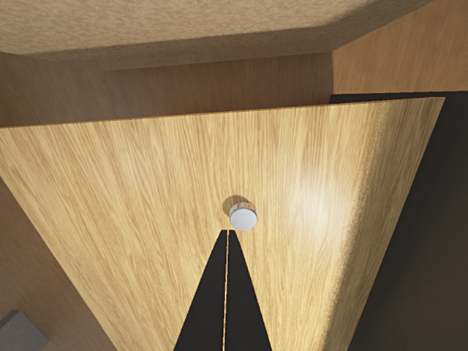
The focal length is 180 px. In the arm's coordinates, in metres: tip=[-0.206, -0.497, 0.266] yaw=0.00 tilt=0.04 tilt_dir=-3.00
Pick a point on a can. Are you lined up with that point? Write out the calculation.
Can: pixel (243, 216)
Where the gripper would land: (236, 144)
Gap right in the image ≈ 0.028 m
Gap up in the image ≈ -0.202 m
Image right, in the arm's axes = (cos(yaw), sin(yaw)) = (cos(0.00), sin(0.00)) = (1.000, 0.000)
Image up, in the arm's axes = (-sin(yaw), cos(yaw)) = (0.000, 1.000)
Move = gap right * image right + gap up * image up = 0.028 * (1.000, 0.000) + (-0.202) * (0.000, 1.000) = (0.028, -0.202) m
Goal = tip + move = (-0.206, -0.497) + (0.028, -0.202) = (-0.178, -0.699) m
Length of the move = sqrt(0.028^2 + (-0.202)^2) = 0.204 m
Lined up (within 0.02 m)? 0.204 >= 0.02, so no
